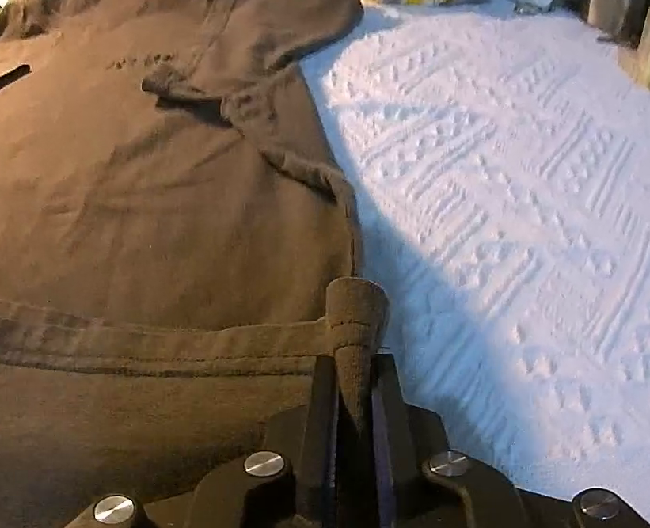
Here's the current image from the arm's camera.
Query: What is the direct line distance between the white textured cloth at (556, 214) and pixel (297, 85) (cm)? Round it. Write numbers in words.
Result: Seventeen centimetres.
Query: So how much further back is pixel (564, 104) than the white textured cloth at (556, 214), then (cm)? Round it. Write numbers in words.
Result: Seven centimetres.
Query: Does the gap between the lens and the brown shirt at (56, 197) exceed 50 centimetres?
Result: No.
